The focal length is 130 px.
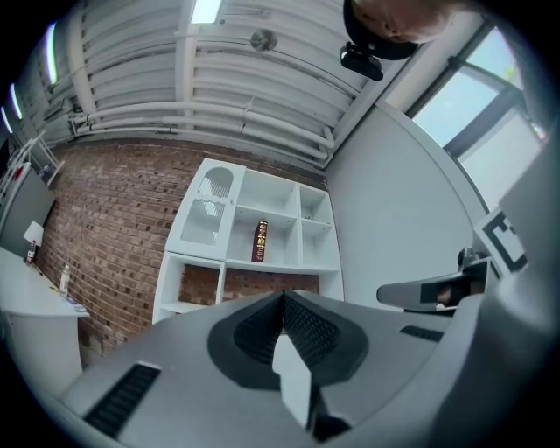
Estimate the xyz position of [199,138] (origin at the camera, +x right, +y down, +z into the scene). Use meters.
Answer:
(-0.927, -0.984, 1.222)

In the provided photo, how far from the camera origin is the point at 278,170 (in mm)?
1449

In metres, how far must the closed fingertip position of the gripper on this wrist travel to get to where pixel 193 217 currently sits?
0.688

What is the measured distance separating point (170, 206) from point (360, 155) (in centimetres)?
183.1

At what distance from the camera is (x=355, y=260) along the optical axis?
106.4 centimetres

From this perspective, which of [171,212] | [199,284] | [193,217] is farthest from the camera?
[171,212]

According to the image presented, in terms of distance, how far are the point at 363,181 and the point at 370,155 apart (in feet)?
0.898

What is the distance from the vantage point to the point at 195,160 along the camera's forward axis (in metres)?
1.138

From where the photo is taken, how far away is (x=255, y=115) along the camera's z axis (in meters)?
1.027

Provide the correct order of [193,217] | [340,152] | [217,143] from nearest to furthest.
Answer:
1. [193,217]
2. [217,143]
3. [340,152]

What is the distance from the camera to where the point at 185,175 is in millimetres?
1031

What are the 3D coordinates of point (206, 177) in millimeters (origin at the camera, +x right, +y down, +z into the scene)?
(-466, -294, 736)

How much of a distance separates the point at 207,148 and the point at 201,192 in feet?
3.138

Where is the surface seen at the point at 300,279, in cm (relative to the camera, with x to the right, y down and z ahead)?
(15.6, 43.6, 98.5)

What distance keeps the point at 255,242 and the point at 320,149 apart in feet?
4.340

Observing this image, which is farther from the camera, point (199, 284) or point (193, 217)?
point (199, 284)

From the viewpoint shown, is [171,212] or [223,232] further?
[171,212]

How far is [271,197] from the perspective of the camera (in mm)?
1103

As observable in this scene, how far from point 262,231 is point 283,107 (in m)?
1.466

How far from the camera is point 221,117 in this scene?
3.694 feet

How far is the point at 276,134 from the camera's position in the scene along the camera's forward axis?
1.281m

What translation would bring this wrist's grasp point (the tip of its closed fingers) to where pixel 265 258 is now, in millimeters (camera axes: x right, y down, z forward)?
(-114, 189, 795)

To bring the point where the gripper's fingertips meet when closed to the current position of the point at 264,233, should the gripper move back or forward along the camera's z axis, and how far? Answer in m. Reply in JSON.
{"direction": "forward", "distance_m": 0.687}

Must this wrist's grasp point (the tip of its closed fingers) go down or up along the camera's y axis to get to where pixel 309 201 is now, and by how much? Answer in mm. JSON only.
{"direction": "up", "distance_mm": 254}

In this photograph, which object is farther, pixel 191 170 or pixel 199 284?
pixel 191 170

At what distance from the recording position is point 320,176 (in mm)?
1675

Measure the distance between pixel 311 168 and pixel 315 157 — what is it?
0.254 metres
